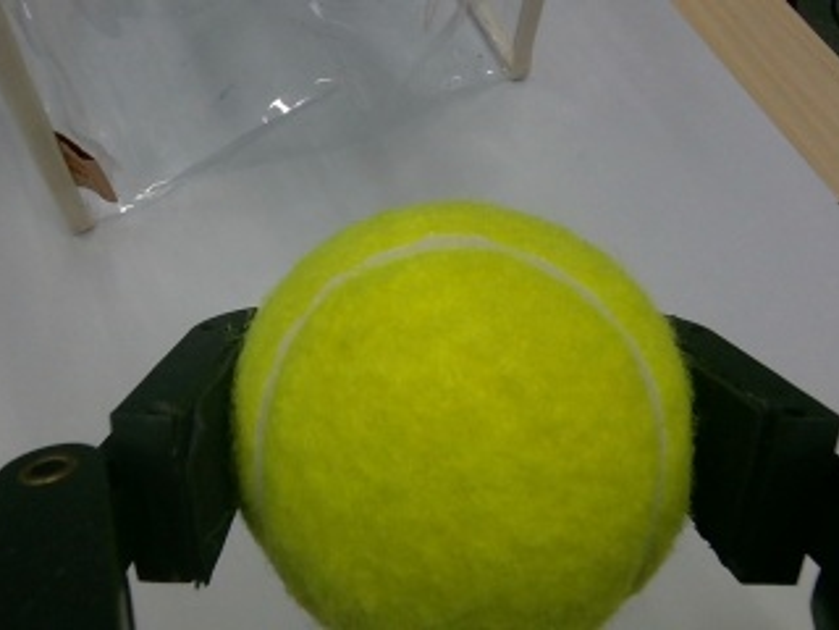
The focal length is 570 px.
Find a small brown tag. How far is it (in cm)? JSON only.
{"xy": [85, 166], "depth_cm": 21.3}
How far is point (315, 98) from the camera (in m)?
0.288
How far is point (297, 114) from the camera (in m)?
0.284
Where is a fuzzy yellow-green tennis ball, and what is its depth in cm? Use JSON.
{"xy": [465, 405], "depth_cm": 6.2}
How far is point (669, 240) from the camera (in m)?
0.272
